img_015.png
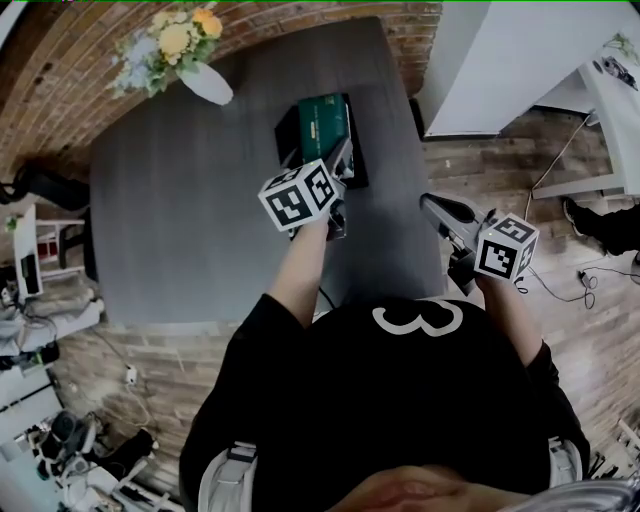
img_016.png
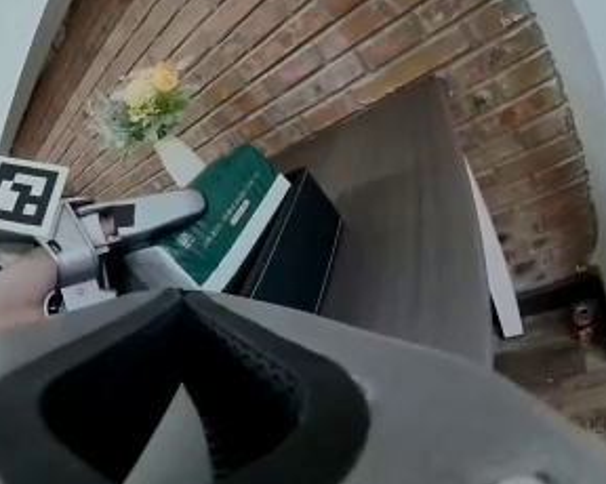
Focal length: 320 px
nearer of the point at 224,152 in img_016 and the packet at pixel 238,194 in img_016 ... the packet at pixel 238,194 in img_016
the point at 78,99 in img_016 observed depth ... 0.788 metres
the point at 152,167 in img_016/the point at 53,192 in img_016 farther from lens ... the point at 152,167 in img_016
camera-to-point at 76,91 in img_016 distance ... 0.766 metres
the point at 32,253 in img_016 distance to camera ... 0.179 metres
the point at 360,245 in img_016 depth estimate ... 0.370 metres
